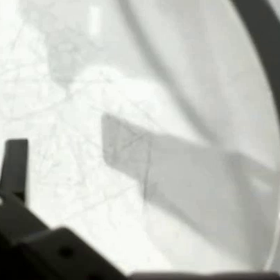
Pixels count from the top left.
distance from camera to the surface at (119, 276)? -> Roughly 3.5 in from the viewpoint.
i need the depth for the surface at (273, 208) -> It's roughly 6.4 in from the lens.
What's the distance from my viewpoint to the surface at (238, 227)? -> The surface at (238, 227) sits about 7.0 in away.
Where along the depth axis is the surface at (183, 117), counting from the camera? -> Maybe 7.0 in.
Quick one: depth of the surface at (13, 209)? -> About 4.5 in from the camera.
